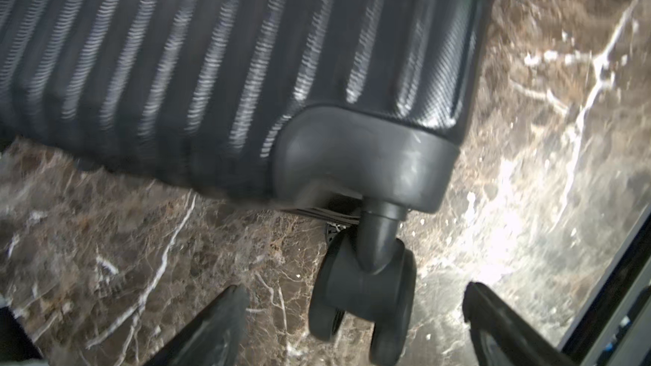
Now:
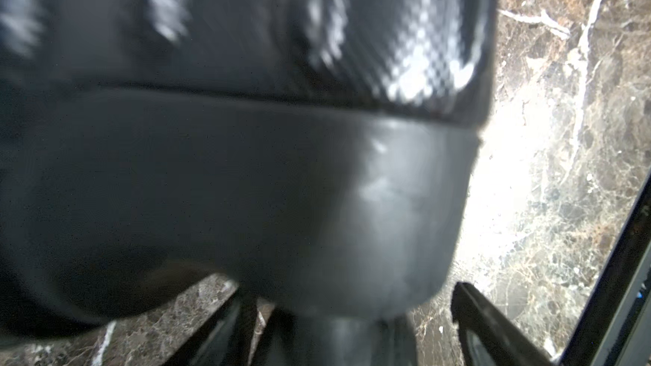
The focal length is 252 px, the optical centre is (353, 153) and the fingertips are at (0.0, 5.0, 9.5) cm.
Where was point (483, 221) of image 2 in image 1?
[478, 250]
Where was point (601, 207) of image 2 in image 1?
[582, 259]
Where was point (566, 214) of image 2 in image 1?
[550, 259]
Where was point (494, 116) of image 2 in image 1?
[500, 165]
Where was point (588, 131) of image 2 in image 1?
[576, 193]
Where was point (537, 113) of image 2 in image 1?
[534, 170]
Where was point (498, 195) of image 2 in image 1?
[493, 231]
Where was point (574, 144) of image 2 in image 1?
[563, 201]
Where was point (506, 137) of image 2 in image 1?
[506, 185]
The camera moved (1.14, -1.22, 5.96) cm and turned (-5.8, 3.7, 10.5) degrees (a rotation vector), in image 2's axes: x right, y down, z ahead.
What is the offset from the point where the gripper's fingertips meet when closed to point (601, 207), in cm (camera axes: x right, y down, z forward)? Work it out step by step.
Same point in image 1: (582, 259)
Lens distortion: small
Without the rotation = (582, 259) rotated by (5.8, -3.7, -10.5) degrees = (560, 187)
Disparity in x = 560 - 601 = -41 px
Pixels from centre = 560 - 353 = 207 px
Depth = (focal length · move right - pixels from centre · move ahead) / disparity = (252 · 1.14 - 207 · 5.96) / (-41) = (287.28 - 1233.72) / (-41) = -946.44 / (-41) = 23.1 cm
Right of the camera ≈ 22.9 cm
Down from the camera ≈ 4.6 cm
Offset = (right, down, depth) - fingertips = (22.9, 4.6, 23.1) - (0.0, 5.0, 9.5) = (22.9, -0.4, 13.6) cm
If I closed now, would that point be between the fingertips? no
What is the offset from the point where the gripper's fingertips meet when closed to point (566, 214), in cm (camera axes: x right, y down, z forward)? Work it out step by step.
Same point in image 1: (550, 259)
Lens distortion: small
Without the rotation = (550, 259) rotated by (5.8, -3.7, -10.5) degrees = (532, 193)
Disparity in x = 532 - 566 = -34 px
Pixels from centre = 532 - 353 = 179 px
Depth = (focal length · move right - pixels from centre · move ahead) / disparity = (252 · 1.14 - 179 · 5.96) / (-34) = (287.28 - 1066.84) / (-34) = -779.56 / (-34) = 22.9 cm
Right of the camera ≈ 19.4 cm
Down from the camera ≈ 5.3 cm
Offset = (right, down, depth) - fingertips = (19.4, 5.3, 22.9) - (0.0, 5.0, 9.5) = (19.4, 0.3, 13.4) cm
If I closed now, would that point be between the fingertips? no
